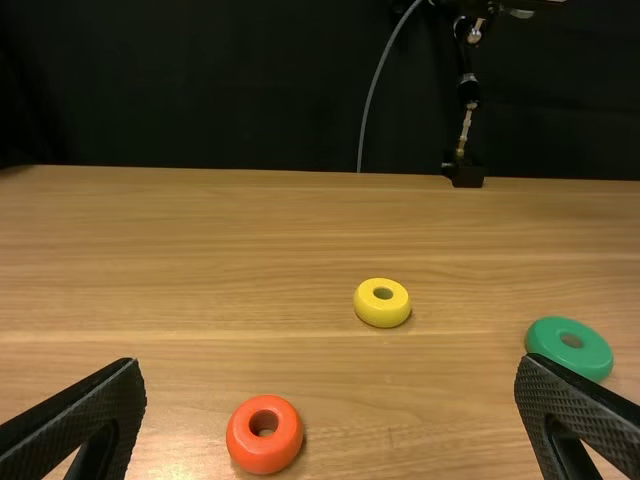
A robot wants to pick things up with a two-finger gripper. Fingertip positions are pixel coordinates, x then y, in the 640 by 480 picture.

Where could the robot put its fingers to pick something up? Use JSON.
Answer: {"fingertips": [[341, 301], [421, 317]]}

